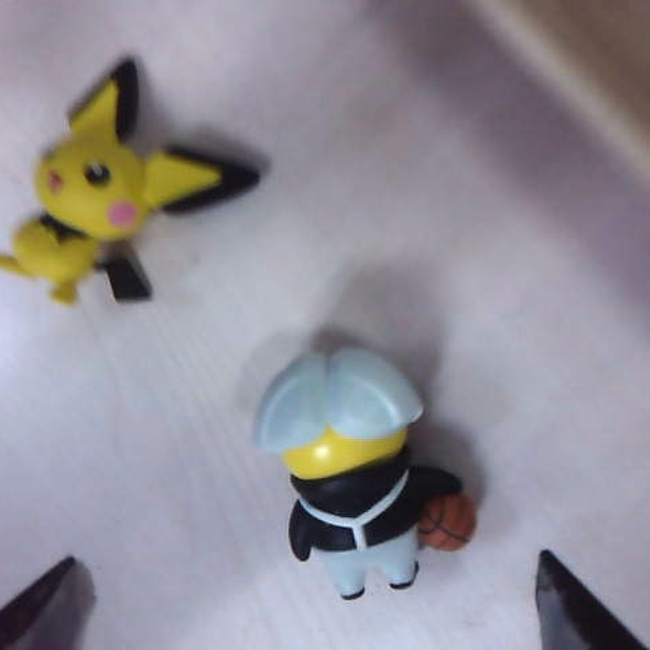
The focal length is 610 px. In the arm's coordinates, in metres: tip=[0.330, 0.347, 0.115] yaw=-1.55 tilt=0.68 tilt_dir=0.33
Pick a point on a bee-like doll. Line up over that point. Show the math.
Bee-like doll: at (351, 467)
Spot straight below the gripper: (386, 503)
Offset right in the image ≈ -0.007 m
Offset up in the image ≈ 0.008 m
Image right, in the arm's axes = (cos(yaw), sin(yaw)) = (cos(-1.55), sin(-1.55)) = (0.021, -1.000)
Image up, in the arm's axes = (-sin(yaw), cos(yaw)) = (1.000, 0.021)
Move = offset right · image right + offset up · image up = -0.007 · (0.021, -1.000) + 0.008 · (1.000, 0.021) = (0.008, 0.007) m
Goal = tip + move = (0.330, 0.347) + (0.008, 0.007) = (0.338, 0.354) m
Distance to move = √(0.008² + 0.007²) = 0.011 m
Lined up before the move (within 0.02 m)? 0.011 < 0.02, so yes
